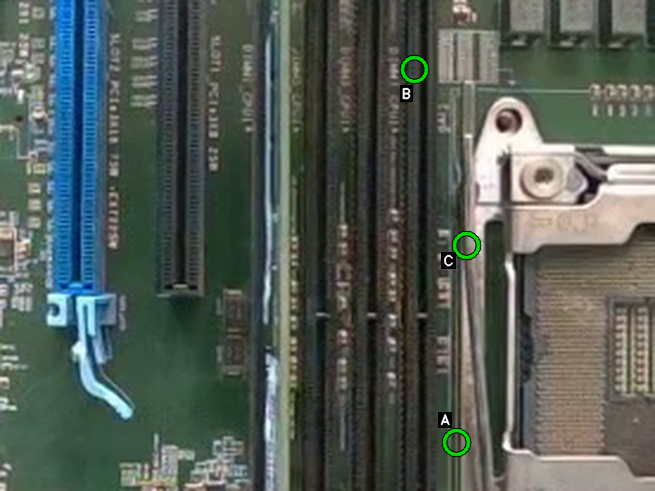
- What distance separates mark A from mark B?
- 7.8 centimetres
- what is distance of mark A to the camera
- 19.5 centimetres
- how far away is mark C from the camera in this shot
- 19.5 centimetres
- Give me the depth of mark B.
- 19.8 centimetres
